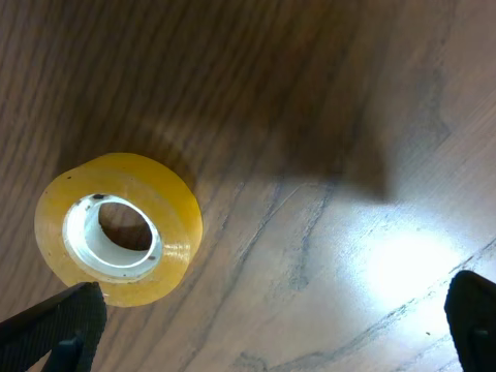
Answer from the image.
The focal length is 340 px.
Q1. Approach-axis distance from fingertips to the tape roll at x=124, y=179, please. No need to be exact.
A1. 3 cm

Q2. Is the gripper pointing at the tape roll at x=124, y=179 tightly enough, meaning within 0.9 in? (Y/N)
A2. N

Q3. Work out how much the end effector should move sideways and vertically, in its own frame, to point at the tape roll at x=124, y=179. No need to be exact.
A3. left: 5 cm, then up: 3 cm

